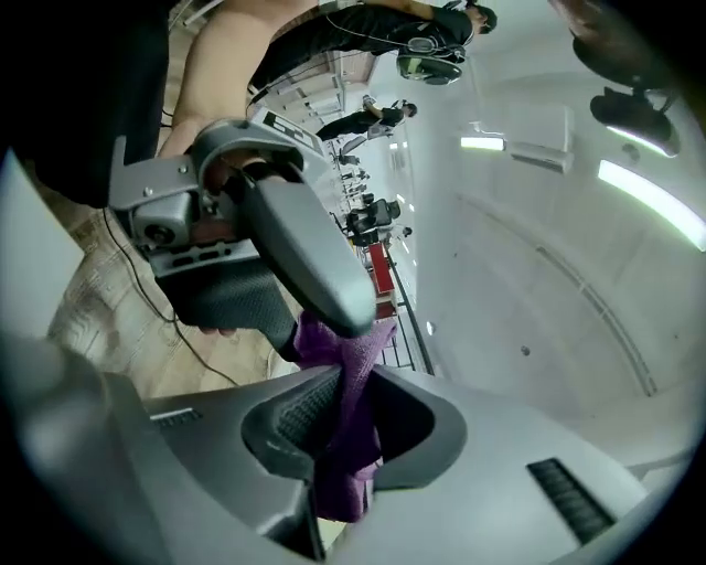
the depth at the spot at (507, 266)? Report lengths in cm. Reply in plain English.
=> From where the picture was taken, the spot at (507, 266) is about 284 centimeters away.
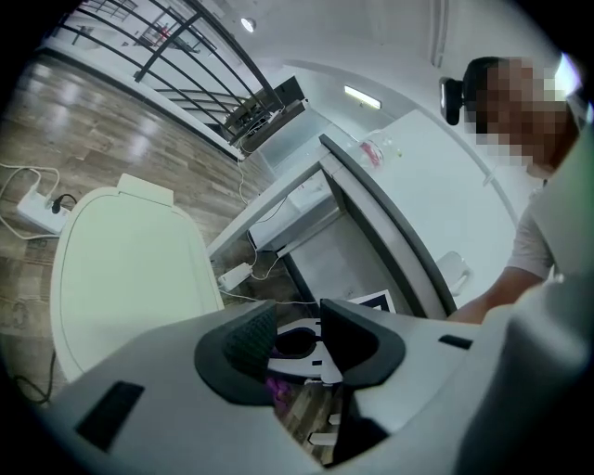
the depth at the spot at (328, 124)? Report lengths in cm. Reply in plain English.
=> From where the picture was taken, the spot at (328, 124) is about 355 centimeters away.
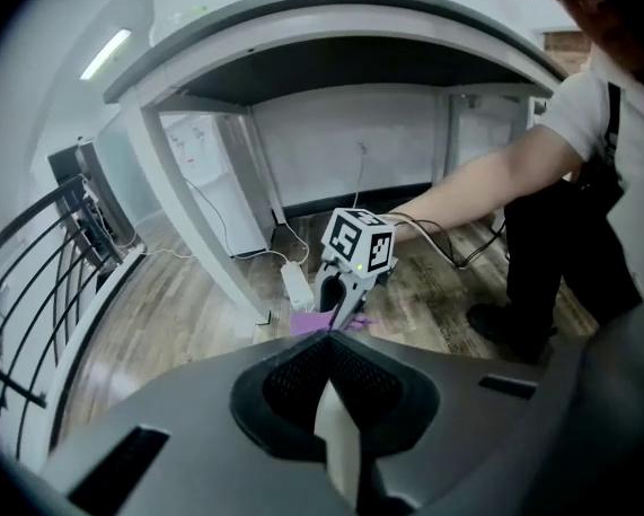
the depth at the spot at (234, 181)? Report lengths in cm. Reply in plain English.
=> From where the picture was taken, the spot at (234, 181) is about 65 centimeters away.
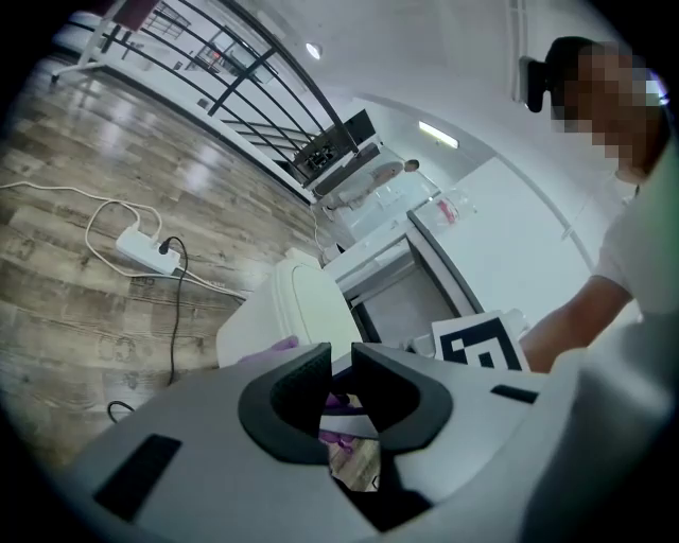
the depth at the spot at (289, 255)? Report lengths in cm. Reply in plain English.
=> From where the picture was taken, the spot at (289, 255) is about 38 centimeters away.
